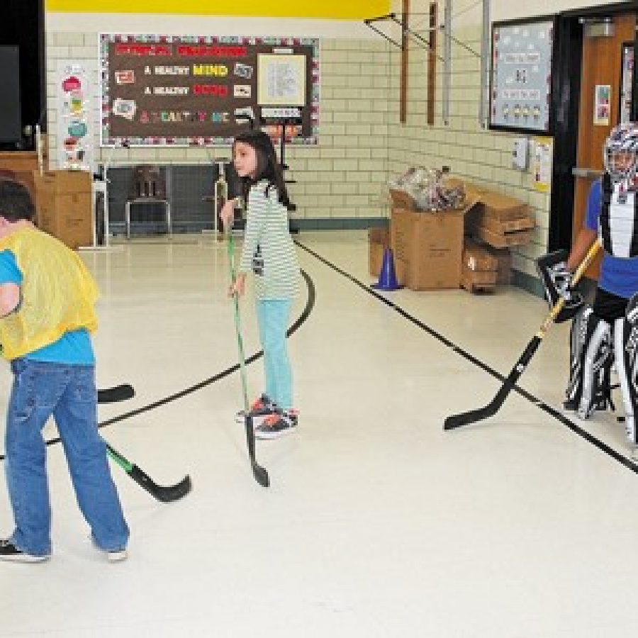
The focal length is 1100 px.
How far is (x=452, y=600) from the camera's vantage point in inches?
144

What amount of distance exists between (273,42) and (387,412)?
7.81 metres

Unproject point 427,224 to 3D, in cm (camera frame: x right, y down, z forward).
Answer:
(90, -78, 915)

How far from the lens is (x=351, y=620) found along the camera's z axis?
11.5 ft

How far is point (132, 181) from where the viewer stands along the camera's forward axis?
40.8 ft

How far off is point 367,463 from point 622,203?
176 cm

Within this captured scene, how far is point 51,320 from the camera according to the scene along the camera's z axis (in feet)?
11.7

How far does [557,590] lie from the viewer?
3725mm

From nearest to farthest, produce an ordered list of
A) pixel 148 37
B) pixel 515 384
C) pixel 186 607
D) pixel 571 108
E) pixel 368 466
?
pixel 186 607, pixel 368 466, pixel 515 384, pixel 571 108, pixel 148 37

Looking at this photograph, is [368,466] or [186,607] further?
[368,466]

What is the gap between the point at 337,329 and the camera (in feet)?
25.7

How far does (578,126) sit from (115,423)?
497cm

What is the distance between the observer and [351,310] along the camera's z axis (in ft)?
28.0

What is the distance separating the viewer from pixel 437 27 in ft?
37.2

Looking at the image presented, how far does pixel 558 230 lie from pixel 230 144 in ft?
16.5

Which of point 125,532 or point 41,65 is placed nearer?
point 125,532

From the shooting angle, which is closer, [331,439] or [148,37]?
[331,439]

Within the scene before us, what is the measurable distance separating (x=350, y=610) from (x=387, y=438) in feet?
6.17

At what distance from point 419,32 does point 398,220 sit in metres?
3.36

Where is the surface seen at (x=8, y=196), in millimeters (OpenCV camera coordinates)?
(-1010, -401, 3594)

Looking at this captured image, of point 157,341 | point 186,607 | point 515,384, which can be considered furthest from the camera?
point 157,341

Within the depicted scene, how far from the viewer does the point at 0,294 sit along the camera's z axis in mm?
3473

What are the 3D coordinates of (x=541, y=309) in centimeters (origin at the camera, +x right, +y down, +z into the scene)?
(176, -8, 872)
